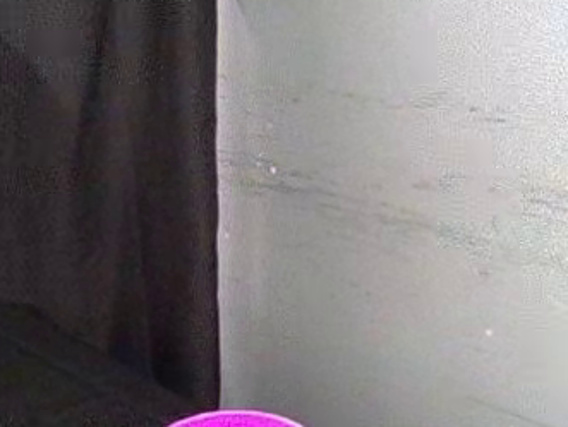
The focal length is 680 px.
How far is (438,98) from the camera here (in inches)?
30.61

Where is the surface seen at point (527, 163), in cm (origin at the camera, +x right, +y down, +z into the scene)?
(24.4, -4.8, 73.2)

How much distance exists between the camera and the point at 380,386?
899 millimetres

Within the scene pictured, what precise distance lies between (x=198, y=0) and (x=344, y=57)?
0.197 meters

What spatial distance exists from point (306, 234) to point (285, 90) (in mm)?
191

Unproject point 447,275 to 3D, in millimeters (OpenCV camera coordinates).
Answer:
(186, 73, 809)

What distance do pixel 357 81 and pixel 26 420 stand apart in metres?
0.536

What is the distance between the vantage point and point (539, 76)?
710 millimetres

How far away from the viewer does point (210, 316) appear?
0.981m

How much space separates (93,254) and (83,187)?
0.103 metres

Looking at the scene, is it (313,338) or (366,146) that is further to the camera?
(313,338)

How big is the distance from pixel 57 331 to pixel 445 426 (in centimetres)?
50.0

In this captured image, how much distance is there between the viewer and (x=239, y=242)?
1011 mm

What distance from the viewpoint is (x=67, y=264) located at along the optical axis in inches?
36.69

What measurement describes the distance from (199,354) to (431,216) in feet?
1.323

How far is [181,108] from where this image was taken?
35.47 inches

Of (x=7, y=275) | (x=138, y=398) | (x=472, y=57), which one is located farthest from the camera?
(x=7, y=275)

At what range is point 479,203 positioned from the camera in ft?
2.524

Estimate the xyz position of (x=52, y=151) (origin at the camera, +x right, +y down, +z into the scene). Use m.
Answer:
(-0.305, -0.082, 0.872)

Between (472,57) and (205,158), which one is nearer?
(472,57)

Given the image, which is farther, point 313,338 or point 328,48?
point 313,338

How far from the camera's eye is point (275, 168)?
0.938 metres

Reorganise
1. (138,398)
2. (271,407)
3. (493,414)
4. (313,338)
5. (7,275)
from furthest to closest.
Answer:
(271,407) > (313,338) > (7,275) > (493,414) > (138,398)
